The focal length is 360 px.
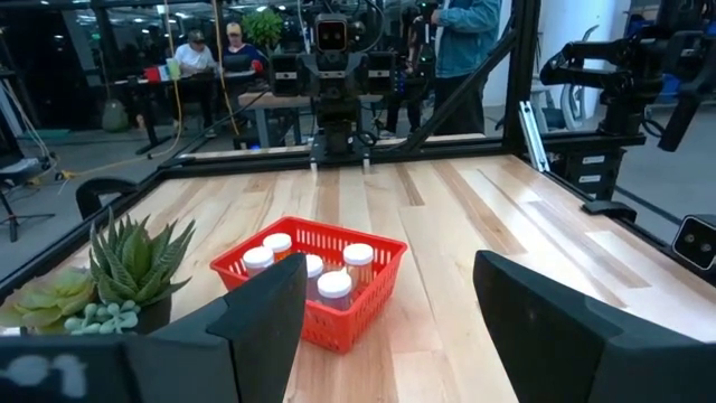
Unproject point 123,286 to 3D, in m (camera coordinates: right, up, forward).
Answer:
(-0.184, -0.062, 0.279)

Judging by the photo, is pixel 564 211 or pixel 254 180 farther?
pixel 254 180

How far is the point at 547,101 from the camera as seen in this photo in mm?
3124

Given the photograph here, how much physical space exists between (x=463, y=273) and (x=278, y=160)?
0.528 metres

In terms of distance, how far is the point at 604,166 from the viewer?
81.1cm

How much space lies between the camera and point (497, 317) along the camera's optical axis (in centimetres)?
9.0

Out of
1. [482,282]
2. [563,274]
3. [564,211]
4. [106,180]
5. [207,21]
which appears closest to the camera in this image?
[482,282]

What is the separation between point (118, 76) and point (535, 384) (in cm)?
503.0

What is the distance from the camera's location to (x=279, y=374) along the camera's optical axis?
0.082 m

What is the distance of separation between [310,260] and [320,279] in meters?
0.022

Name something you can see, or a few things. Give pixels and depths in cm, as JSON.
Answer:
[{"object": "pill bottles", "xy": [335, 284], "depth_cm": 28.4}]

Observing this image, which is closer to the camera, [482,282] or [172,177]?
[482,282]

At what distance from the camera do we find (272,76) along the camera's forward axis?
549mm

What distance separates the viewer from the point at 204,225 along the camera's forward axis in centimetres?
54.5

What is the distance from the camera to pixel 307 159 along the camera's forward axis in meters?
0.789

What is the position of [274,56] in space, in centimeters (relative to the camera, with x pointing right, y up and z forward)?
(-12.7, 22.1, 53.4)

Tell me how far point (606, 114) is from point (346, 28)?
0.654m

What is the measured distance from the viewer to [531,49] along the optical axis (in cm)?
71.0
